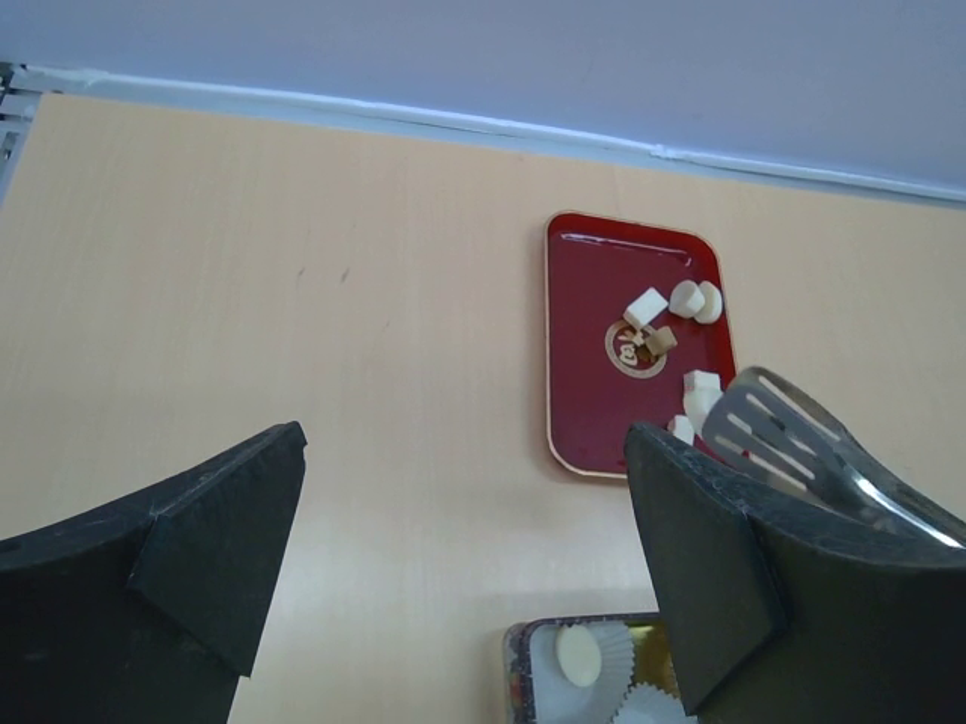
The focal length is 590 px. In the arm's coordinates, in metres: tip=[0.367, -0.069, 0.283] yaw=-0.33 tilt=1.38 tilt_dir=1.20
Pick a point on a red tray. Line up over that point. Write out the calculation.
Red tray: at (601, 260)
Spot straight below the gripper: (392, 587)
Gap right in the picture ≈ 0.167 m
Gap up in the picture ≈ 0.279 m
Picture right, in the arm's axes = (cos(yaw), sin(yaw)) = (cos(-0.33), sin(-0.33)) = (0.946, -0.324)
Picture up, in the arm's axes = (-sin(yaw), cos(yaw)) = (0.324, 0.946)
Move = gap right * picture right + gap up * picture up = 0.167 * (0.946, -0.324) + 0.279 * (0.324, 0.946) = (0.248, 0.210) m
New position = tip + move = (0.367, -0.069) + (0.248, 0.210) = (0.615, 0.141) m
Length of the move = sqrt(0.248^2 + 0.210^2) = 0.325 m
Already lined up (within 0.02 m)? 0.325 >= 0.02, so no
